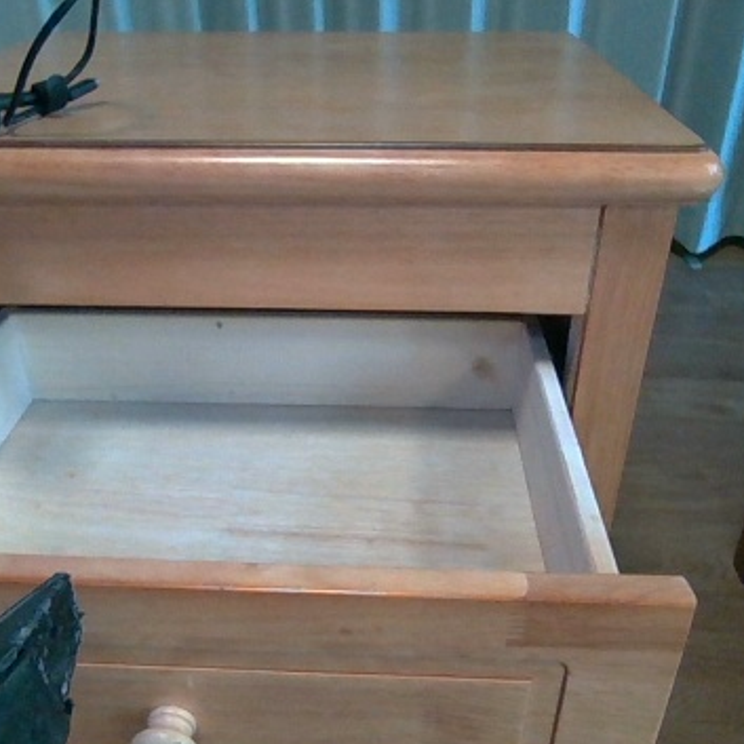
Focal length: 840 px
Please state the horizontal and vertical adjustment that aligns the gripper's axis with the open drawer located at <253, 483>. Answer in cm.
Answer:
Left by 6.0 centimetres, down by 22.3 centimetres.
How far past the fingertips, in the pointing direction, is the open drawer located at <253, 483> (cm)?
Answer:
33.7 centimetres.
